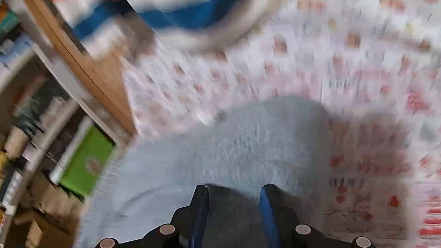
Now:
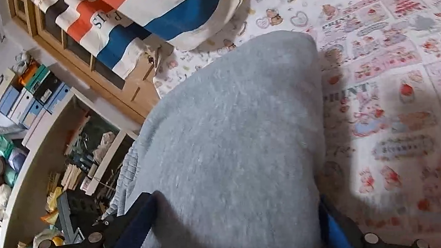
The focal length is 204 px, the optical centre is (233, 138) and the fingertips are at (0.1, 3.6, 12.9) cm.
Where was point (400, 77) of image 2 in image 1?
[393, 186]
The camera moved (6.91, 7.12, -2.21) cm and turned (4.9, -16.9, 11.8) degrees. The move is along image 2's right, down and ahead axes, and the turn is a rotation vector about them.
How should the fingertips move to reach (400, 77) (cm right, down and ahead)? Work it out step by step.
Match in image 1: (393, 186)
Lens distortion: too large to triangulate
Depth ≈ 11.9 cm
Right of the camera ≈ 13.6 cm
Down from the camera ≈ -5.0 cm
From the fingertips = (right, down, depth) - fingertips = (13.6, -5.0, 11.9) - (0.1, 3.6, 12.9) = (13.5, -8.6, -1.0) cm
Would the fingertips close on that exact spot? no
